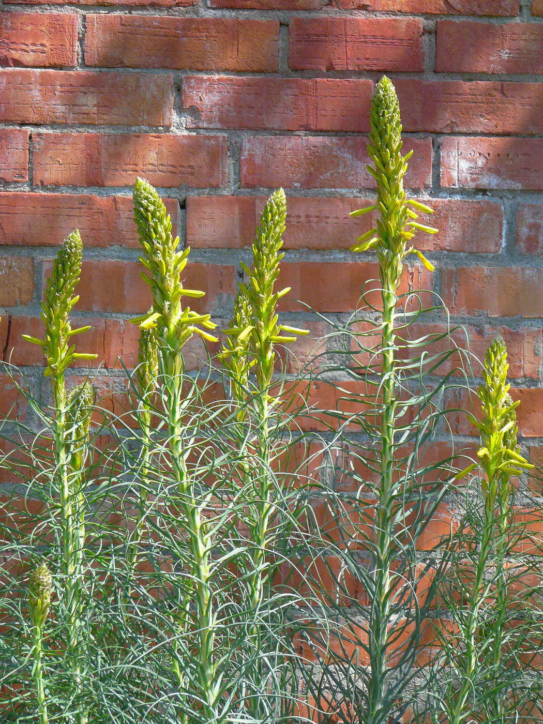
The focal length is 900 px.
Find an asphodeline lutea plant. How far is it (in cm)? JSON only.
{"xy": [257, 405], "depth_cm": 108.2}
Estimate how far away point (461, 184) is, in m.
1.511
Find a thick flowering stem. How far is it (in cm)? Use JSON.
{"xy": [172, 387], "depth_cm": 91.0}
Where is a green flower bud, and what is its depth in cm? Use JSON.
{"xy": [390, 189], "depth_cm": 101.5}
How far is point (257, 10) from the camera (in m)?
1.487
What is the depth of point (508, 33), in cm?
150.8
